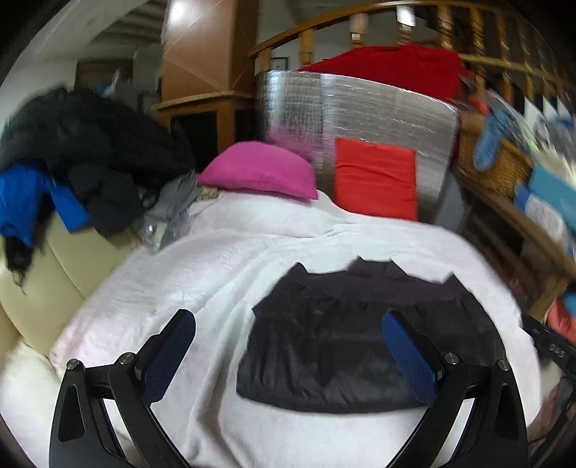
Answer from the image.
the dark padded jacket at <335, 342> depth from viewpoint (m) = 0.304
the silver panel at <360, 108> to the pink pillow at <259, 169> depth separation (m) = 0.191
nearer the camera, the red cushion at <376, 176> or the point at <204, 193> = point at <204, 193>
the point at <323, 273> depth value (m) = 0.491
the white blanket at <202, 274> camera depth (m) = 0.506
